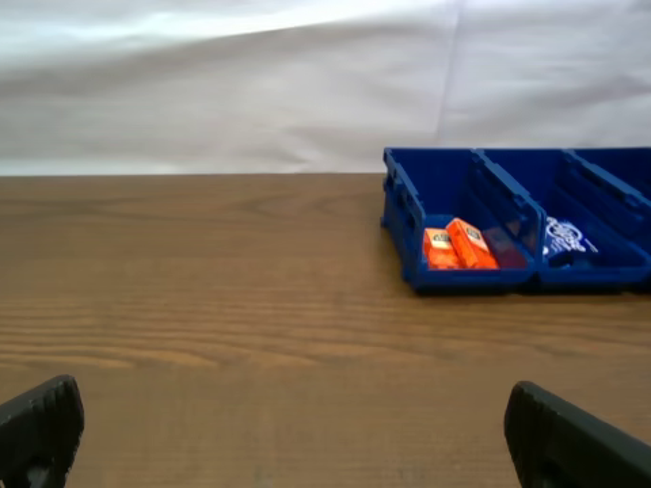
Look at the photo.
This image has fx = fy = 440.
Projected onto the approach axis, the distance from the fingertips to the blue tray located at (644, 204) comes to 11.2 in.
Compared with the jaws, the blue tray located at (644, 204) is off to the right.
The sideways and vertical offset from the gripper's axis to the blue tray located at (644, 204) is 11.0 in to the right and 2.2 in down.
